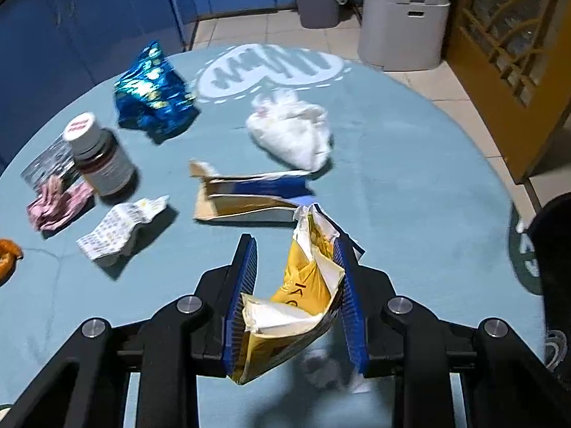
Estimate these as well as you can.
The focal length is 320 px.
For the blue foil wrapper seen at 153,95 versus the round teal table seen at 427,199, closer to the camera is the round teal table.
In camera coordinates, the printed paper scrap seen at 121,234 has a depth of 20 cm.
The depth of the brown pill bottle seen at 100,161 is 21 cm.
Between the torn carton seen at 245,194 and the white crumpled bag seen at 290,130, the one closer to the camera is the torn carton.
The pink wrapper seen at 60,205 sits 22 cm from the camera.
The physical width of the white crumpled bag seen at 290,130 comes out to 5 cm.
